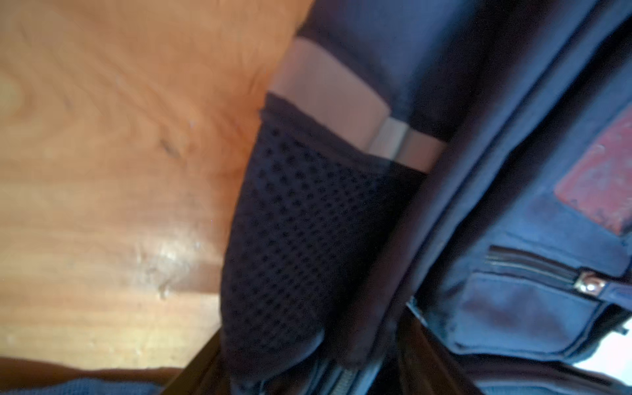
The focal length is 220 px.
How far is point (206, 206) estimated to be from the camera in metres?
0.09

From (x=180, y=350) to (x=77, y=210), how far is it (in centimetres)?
7.2

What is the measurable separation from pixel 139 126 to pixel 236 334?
72 mm

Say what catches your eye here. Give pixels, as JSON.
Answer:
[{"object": "dark mesh side pocket", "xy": [308, 239]}]

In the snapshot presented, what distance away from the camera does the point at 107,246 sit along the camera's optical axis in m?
0.08

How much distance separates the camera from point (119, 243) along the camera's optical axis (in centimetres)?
8.5

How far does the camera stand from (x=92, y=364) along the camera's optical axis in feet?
0.31

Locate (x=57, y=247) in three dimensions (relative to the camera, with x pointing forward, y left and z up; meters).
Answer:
(0.080, 0.094, -0.019)

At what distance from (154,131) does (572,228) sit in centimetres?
16.5

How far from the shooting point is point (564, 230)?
9.0 cm

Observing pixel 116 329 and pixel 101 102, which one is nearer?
pixel 101 102

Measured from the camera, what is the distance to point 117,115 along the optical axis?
0.07 m

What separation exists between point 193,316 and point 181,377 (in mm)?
45

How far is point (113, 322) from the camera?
9.3cm

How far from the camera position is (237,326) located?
0.07m

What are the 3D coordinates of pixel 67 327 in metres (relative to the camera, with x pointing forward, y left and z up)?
(0.088, 0.100, -0.051)

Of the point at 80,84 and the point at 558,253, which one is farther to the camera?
the point at 558,253
